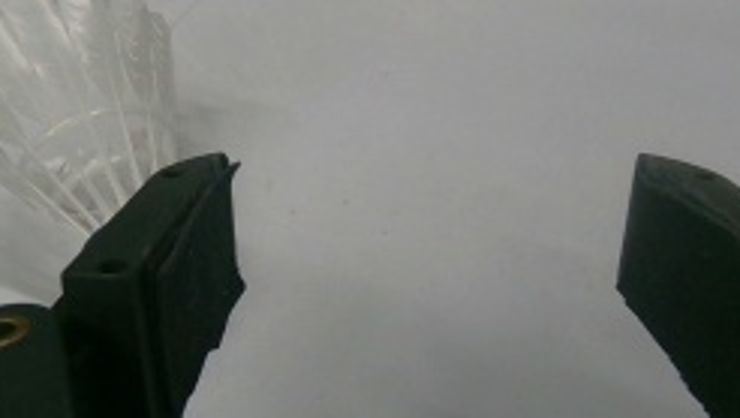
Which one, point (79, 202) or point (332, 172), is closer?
point (79, 202)

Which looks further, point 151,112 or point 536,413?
point 151,112

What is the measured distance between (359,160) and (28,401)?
131 millimetres

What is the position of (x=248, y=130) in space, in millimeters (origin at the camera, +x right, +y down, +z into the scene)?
(-36, -24, 196)

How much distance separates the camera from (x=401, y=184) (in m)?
0.175

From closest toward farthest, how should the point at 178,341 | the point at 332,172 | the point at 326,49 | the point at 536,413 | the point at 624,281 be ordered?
the point at 178,341
the point at 624,281
the point at 536,413
the point at 332,172
the point at 326,49

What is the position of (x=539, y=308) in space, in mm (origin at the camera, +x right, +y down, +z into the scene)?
(38, 22, 147)

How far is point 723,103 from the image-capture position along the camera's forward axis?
0.593 feet

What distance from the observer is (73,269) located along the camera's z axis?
0.230ft

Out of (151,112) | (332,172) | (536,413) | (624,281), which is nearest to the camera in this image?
(624,281)

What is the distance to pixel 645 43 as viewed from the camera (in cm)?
20.1

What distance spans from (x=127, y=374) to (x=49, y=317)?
10 mm

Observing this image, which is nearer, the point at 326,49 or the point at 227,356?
the point at 227,356

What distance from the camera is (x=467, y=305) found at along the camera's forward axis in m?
0.149

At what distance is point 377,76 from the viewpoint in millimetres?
205

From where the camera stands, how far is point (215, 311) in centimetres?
9.1

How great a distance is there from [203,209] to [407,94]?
0.400 ft

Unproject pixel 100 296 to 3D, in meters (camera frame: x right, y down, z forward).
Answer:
(-0.028, 0.009, 0.069)

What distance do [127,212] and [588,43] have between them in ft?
0.544

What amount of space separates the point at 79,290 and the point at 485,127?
0.136m

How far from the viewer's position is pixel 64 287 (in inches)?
2.72

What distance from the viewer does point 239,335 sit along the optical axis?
151 mm

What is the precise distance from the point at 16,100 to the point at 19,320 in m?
0.097
